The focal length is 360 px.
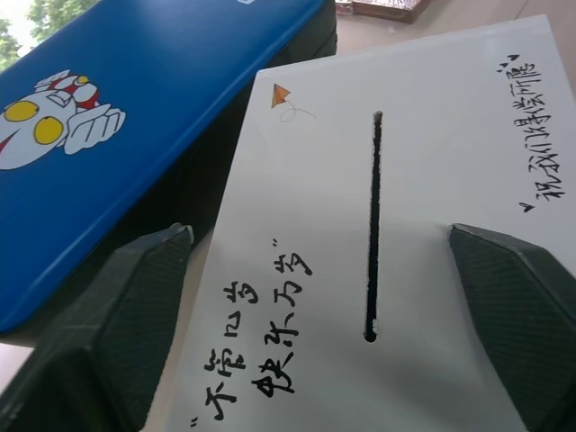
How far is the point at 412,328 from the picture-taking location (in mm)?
91

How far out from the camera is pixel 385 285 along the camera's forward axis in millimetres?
97

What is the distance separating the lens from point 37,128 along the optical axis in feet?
0.582

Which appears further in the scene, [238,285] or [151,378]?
[238,285]

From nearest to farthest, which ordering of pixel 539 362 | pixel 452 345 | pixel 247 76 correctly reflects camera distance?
1. pixel 539 362
2. pixel 452 345
3. pixel 247 76

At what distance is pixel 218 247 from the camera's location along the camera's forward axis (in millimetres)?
119

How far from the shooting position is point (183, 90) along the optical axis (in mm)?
174

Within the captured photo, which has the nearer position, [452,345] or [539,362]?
[539,362]

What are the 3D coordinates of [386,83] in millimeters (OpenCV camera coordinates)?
(36, -49, 130)

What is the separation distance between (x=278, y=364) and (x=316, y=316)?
0.053 feet

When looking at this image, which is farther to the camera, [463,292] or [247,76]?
[247,76]

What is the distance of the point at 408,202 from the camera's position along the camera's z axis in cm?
10.5

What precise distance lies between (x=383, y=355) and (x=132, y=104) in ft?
0.524

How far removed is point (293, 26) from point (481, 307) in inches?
6.98

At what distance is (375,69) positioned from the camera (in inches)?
5.30

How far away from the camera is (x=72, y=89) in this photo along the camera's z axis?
188 millimetres

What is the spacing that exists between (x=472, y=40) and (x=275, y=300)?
0.115m

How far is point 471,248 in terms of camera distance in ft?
0.283

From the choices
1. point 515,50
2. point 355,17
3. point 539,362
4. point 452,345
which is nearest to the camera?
point 539,362

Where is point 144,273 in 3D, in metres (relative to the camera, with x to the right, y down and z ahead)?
(-0.028, 0.011, 0.069)

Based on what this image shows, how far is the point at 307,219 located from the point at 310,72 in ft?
0.228

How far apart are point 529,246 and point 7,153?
216mm

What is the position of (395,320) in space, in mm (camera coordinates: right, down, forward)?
(28, 27, 92)
